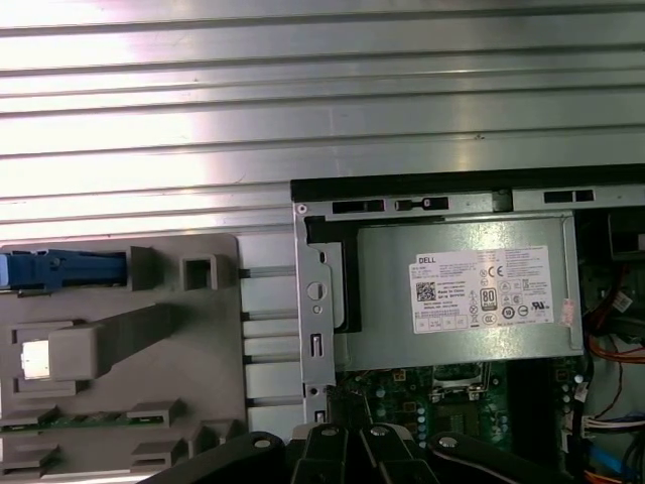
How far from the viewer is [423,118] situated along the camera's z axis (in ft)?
1.234

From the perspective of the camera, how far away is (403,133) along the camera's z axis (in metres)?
0.375

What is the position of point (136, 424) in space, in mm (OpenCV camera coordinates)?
(-157, 150, 333)

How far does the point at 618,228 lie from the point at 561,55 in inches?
9.74

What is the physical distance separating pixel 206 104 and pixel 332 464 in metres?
0.353

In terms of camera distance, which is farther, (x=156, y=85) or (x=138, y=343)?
(x=156, y=85)

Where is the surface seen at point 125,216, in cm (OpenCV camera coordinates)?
(-18.3, -2.8, 36.8)

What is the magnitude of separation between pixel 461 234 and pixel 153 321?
0.249m

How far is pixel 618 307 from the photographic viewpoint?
1.043ft

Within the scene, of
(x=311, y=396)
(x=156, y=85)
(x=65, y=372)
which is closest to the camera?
(x=311, y=396)

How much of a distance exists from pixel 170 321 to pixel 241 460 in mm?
288

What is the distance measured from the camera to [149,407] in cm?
34.2

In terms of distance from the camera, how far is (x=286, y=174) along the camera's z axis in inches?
14.64

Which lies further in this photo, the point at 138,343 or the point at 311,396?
the point at 138,343

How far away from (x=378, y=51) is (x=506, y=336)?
0.289 m

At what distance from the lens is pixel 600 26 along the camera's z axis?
1.256 ft

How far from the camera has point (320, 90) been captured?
375 mm

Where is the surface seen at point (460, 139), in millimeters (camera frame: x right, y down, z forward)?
(130, -101, 376)

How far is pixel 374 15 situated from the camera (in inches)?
14.86

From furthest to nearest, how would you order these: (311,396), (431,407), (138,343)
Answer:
(431,407) → (138,343) → (311,396)

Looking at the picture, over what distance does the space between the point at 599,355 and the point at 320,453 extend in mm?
322

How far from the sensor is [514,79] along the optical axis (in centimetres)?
37.9

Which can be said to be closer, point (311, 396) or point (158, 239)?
point (311, 396)
